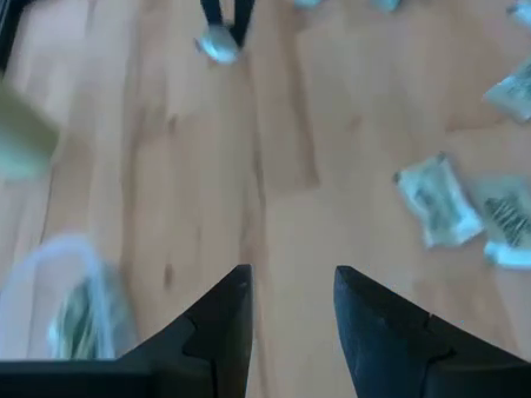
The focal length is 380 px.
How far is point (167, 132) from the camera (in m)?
0.35
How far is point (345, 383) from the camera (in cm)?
21.9
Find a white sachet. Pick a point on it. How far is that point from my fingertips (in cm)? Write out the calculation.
Where the fingertips would meet: at (295, 282), depth ≈ 11.0 cm
White sachet: at (427, 184), depth ≈ 24.0 cm
Ahead = object depth - fingertip depth = 24.0 - 11.0 = 13.0 cm
Right of the fingertips ≈ 9.6 cm
Down from the fingertips ≈ -3.9 cm
Total distance = sqrt(ahead^2 + right^2 + down^2) = sqrt(13.0^2 + 9.6^2 + (-3.9)^2) = 16.6 cm
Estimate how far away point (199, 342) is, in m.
0.06
